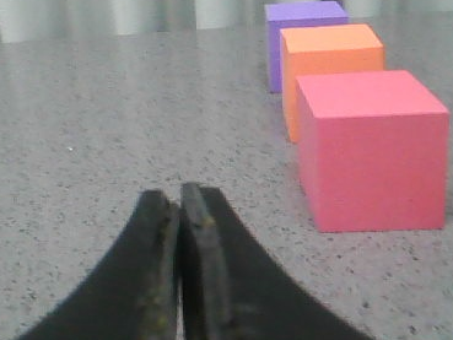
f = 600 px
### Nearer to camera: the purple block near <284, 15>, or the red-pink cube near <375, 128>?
red-pink cube

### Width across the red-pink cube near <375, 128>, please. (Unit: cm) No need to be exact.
7

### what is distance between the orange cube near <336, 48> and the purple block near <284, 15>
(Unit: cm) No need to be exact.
11

